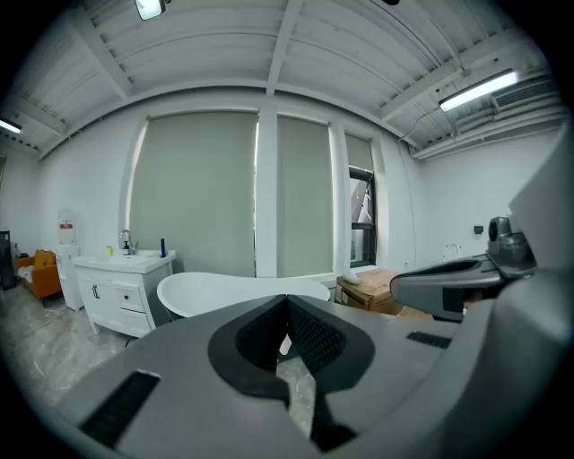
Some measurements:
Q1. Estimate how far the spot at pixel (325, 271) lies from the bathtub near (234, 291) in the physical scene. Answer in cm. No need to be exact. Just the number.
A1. 113

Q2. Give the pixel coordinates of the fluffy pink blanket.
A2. not visible

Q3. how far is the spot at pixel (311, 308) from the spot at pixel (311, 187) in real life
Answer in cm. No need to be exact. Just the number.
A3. 168

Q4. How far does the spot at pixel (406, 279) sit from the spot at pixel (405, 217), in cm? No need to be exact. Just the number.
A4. 264

